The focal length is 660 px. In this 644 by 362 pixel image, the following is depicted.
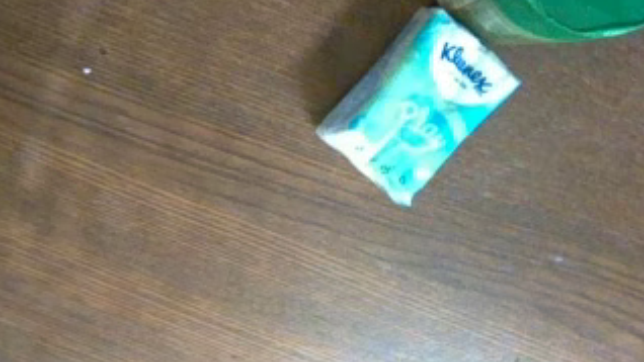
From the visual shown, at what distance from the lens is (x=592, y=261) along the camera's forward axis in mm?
353

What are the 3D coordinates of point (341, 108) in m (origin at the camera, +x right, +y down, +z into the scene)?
(0.008, -0.034, 0.309)

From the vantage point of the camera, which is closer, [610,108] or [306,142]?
[306,142]

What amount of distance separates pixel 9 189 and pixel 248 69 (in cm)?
12.9

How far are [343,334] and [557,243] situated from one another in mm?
115

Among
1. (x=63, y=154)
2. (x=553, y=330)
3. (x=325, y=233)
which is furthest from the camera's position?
(x=553, y=330)

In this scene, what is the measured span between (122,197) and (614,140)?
0.783ft

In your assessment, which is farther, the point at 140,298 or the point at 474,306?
the point at 474,306

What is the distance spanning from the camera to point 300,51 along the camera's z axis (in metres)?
0.310

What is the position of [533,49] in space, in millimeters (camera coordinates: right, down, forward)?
(97, -62, 328)

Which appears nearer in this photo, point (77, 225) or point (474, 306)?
point (77, 225)

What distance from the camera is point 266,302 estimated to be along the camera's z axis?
330mm

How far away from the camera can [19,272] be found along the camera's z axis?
30.6cm

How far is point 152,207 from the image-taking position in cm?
31.1

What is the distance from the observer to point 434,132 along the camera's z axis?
0.292 m

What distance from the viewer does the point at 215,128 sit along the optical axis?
31.0 cm

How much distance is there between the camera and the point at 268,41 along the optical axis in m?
0.307

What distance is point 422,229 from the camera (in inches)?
13.22

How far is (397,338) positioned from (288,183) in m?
0.099

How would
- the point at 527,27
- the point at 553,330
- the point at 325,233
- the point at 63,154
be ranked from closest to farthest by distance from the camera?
1. the point at 527,27
2. the point at 63,154
3. the point at 325,233
4. the point at 553,330

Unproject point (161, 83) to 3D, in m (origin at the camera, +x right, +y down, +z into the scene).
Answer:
(-0.076, -0.046, 0.302)

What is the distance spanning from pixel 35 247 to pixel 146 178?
2.58 inches

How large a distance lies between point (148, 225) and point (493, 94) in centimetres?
16.8
